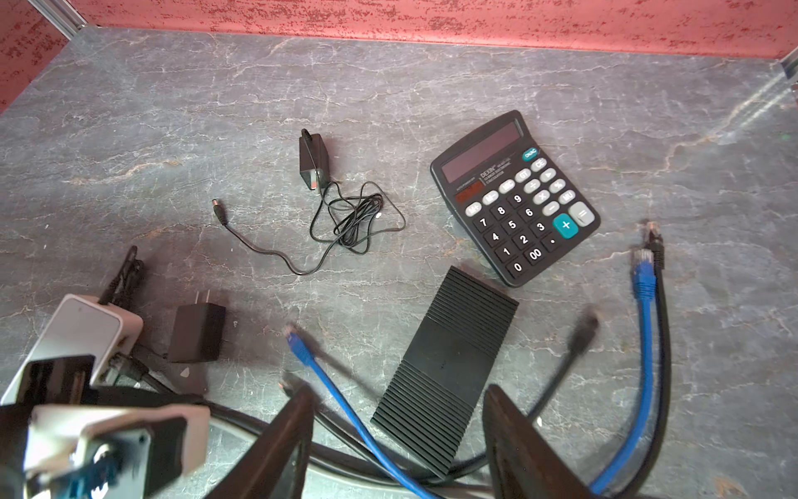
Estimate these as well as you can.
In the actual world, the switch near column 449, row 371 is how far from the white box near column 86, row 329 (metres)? ~0.324 metres
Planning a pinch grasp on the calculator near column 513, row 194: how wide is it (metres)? ~0.148 metres
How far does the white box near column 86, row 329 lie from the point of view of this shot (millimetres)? ~252 millimetres
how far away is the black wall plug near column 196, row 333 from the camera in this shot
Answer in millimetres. ~259 millimetres
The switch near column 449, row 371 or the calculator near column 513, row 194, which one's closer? the switch
